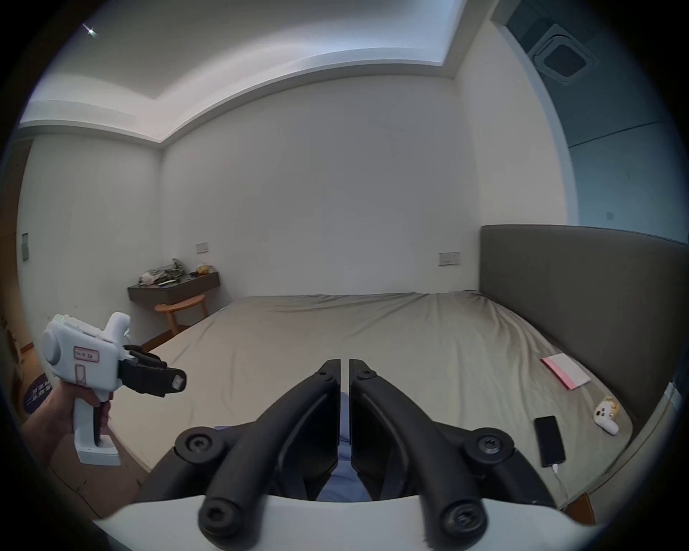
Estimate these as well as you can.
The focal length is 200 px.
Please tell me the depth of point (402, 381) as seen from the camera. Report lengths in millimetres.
I'd estimate 591 mm.
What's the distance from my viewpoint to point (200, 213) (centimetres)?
The depth is 162.7 cm.
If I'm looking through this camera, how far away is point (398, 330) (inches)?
It's about 37.0 in away.
